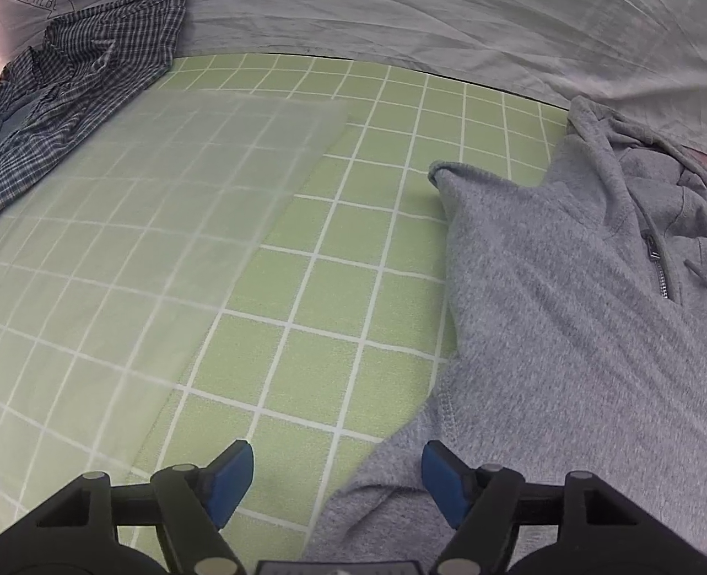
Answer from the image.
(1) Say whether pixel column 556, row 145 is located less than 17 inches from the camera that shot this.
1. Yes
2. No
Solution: 1. Yes
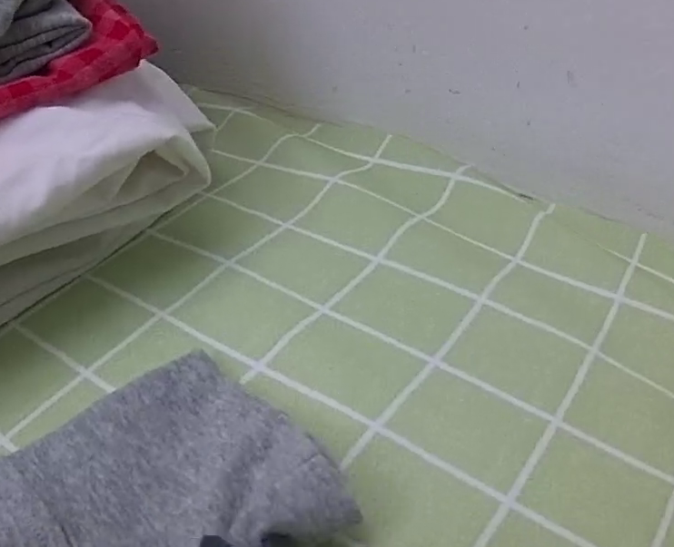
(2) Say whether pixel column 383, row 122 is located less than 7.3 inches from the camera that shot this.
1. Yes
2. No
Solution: 2. No
